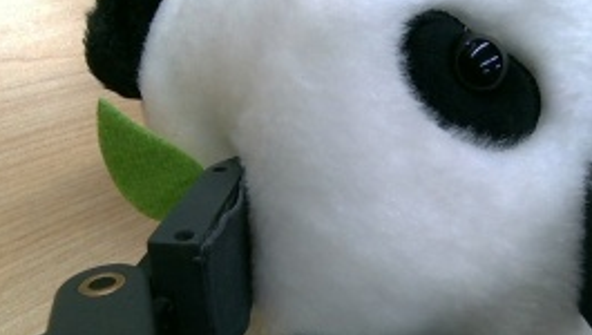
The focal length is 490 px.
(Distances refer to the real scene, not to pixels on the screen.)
The distance of pixel 130,7 from pixel 579,25 is about 9 centimeters.
From the viewpoint of this photo, pixel 579,25 is 7 centimeters away.
Measured from the camera, pixel 546,244 is 7 centimeters away.
Along the camera's viewing axis, pixel 25,81 is 18 centimeters out.
Comparing pixel 130,7 and pixel 452,157, the more distant object is pixel 130,7.
Between pixel 99,27 and pixel 555,215, the one that lies farther from the camera is pixel 99,27.
The estimated distance from pixel 546,244 to pixel 25,81 is 17 centimeters.
